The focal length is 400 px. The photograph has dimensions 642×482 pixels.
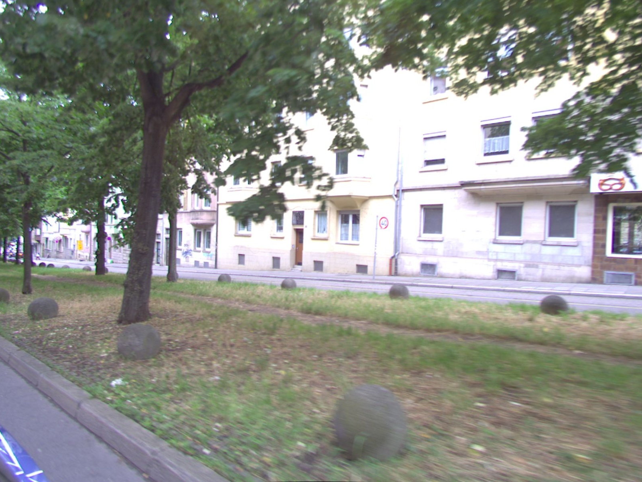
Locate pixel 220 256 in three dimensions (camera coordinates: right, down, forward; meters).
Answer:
(-7.74, 1.14, 30.85)

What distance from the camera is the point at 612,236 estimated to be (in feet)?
47.5

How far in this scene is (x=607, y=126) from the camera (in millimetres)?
5437

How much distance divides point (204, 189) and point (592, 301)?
11.2 metres

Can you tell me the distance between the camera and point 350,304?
29.9 ft

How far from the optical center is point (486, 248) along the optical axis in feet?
57.4

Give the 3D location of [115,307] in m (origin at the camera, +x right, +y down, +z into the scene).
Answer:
(-4.75, 1.50, 9.23)

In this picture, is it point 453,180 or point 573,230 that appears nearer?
point 573,230

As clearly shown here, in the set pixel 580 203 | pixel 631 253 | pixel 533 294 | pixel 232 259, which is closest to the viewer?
pixel 533 294

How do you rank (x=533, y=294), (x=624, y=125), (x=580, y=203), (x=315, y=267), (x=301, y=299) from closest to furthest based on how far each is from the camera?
(x=624, y=125) < (x=301, y=299) < (x=533, y=294) < (x=580, y=203) < (x=315, y=267)

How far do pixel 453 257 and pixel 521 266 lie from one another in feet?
9.49

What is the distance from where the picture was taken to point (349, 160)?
846 inches

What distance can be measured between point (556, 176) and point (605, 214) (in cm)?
213

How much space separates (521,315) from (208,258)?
27.6 m

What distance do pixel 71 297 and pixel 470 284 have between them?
1426 centimetres

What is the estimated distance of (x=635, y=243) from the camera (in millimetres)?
16440

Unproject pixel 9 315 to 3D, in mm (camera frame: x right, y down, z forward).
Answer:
(-6661, 1537, 8517)

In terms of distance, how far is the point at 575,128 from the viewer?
5.82m

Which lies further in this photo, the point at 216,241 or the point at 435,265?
the point at 216,241

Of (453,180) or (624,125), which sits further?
(453,180)

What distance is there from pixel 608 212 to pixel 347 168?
38.1 ft

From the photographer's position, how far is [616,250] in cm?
1440

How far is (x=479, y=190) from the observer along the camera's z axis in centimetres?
1711
